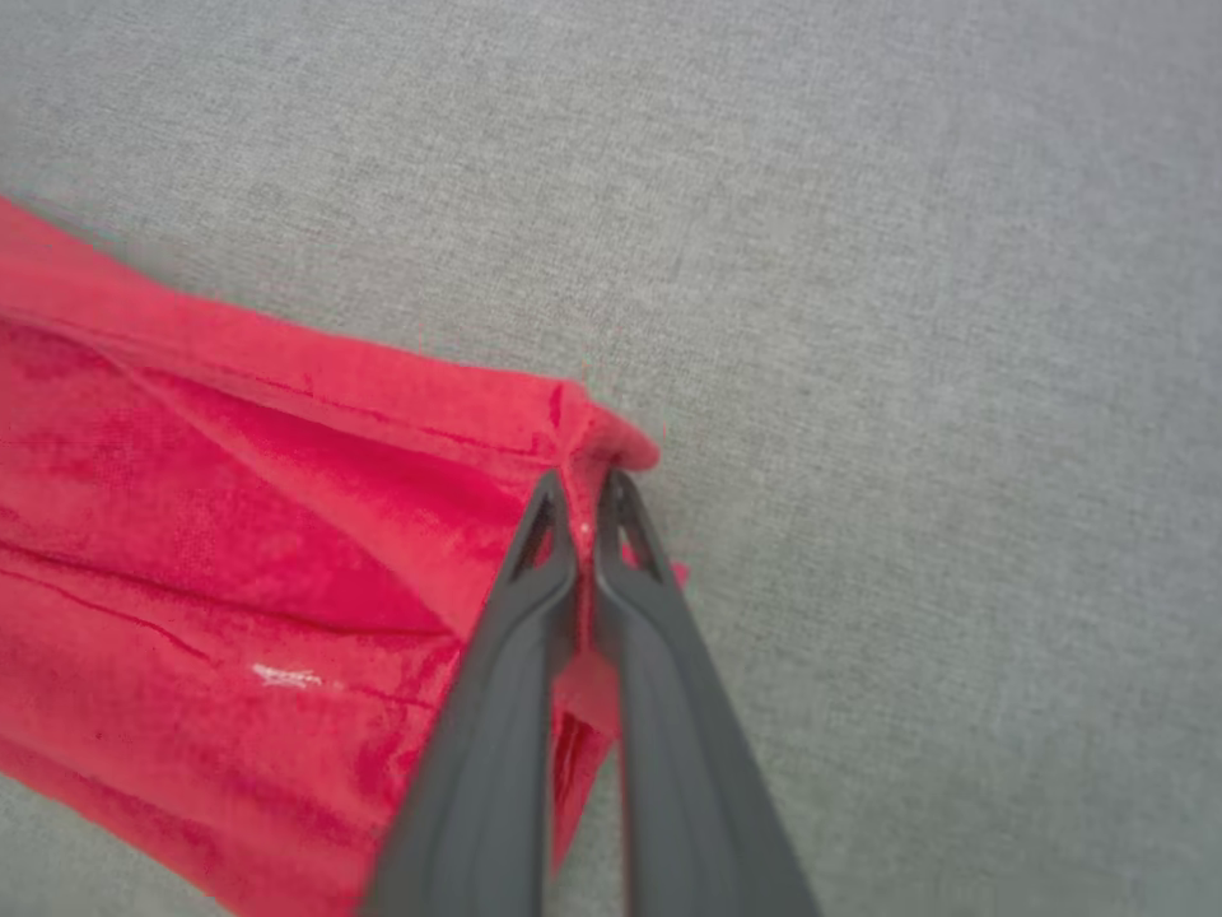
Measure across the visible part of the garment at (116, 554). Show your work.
Physical size ~ 14.5 cm
Edges: (36, 788), (205, 300)
Size in pixels = sqrt((205 - 36)**2 + (788 - 300)**2) = 516 px
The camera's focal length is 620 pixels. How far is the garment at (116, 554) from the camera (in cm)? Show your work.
Depth = focal length * physical size / size in pixels = 620 * 14.5 / 516 = 17.4 cm
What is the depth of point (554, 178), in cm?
19.6
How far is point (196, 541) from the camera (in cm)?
17.3
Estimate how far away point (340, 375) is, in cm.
17.0
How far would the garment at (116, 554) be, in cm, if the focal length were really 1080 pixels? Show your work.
Depth = focal length * physical size / size in pixels = 1080 * 14.5 / 516 = 30.3 cm
